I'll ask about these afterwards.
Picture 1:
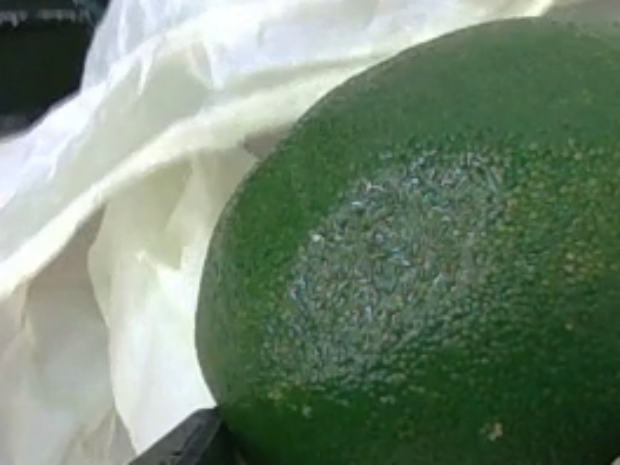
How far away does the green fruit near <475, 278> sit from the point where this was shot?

0.116 metres

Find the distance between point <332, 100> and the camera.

0.139 metres

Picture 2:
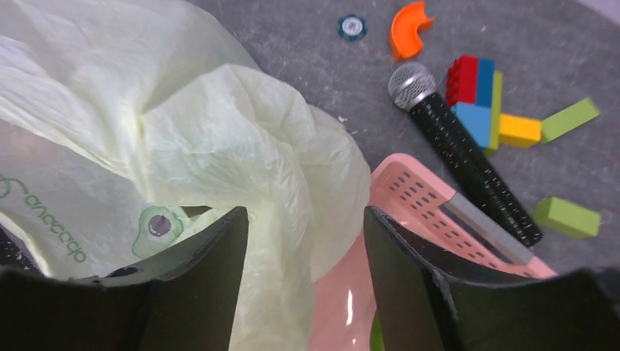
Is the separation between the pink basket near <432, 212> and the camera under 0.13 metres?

no

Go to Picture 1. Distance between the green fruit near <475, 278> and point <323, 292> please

0.019 metres

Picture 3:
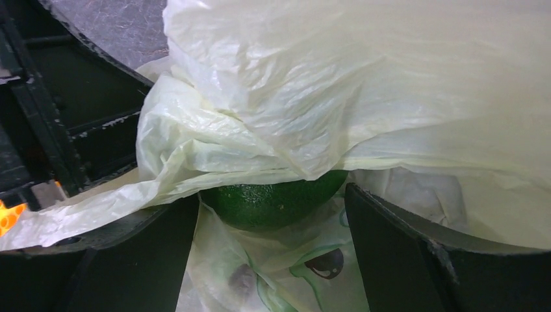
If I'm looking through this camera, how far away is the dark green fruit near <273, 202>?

0.125 metres

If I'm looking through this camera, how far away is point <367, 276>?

0.114 metres

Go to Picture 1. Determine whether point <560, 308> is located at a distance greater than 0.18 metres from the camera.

no

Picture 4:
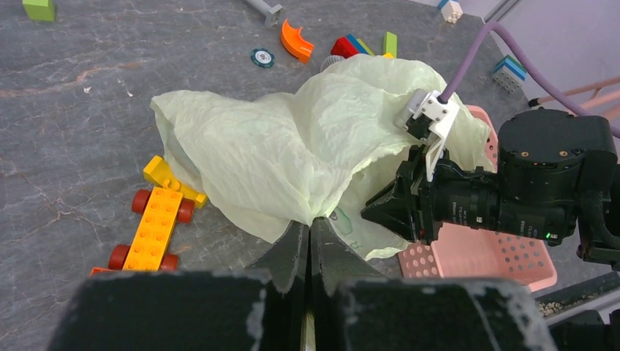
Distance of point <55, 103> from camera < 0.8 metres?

yes

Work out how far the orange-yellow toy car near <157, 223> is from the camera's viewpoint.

0.335 metres

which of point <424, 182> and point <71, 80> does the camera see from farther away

point <71, 80>

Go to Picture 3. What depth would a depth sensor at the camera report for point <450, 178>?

0.148 metres

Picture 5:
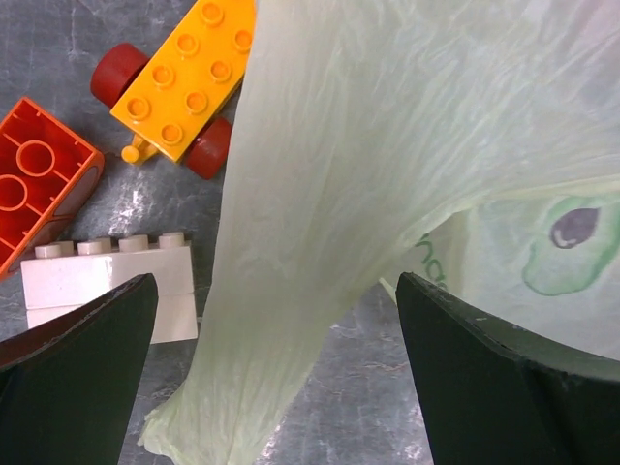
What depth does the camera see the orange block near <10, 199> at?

0.148 metres

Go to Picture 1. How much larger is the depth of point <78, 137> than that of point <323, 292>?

0.051 metres

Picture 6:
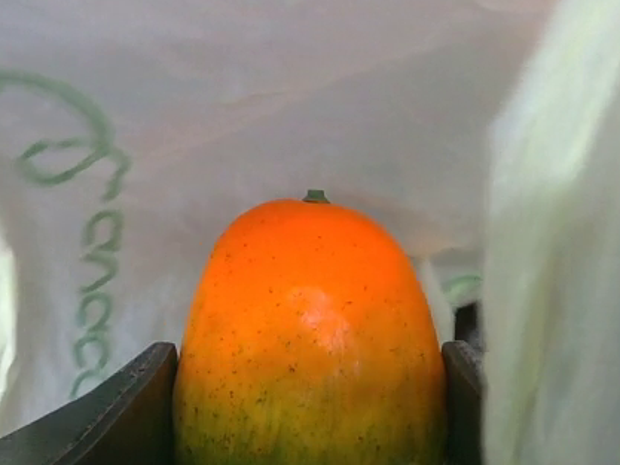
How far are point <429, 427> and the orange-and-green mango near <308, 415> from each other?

0.029 metres

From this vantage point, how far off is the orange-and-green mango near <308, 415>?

0.114 metres

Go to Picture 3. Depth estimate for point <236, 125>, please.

0.112 metres

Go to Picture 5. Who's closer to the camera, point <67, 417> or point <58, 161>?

point <67, 417>

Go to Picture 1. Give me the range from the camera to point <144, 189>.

0.176 metres

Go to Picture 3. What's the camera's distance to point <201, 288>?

0.153 metres

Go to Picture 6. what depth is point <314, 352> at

0.120 metres

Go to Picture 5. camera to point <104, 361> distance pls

0.101 metres

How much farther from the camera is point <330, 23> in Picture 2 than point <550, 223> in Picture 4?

0.162 metres

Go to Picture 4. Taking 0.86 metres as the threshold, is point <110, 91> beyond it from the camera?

no

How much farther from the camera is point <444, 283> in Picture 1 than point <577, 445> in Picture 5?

0.054 metres

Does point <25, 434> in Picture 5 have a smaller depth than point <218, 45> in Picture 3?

yes

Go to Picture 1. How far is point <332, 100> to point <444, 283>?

0.035 metres

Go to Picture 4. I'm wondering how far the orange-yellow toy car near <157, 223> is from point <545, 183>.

0.355 metres

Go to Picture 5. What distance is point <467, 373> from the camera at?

0.097 metres

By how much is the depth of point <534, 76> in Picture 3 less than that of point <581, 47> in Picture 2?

0.260 metres

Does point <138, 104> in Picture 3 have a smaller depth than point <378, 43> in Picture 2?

yes

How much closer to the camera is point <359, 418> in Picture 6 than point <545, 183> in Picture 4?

0.114 metres

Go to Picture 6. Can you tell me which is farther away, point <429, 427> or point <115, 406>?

point <429, 427>

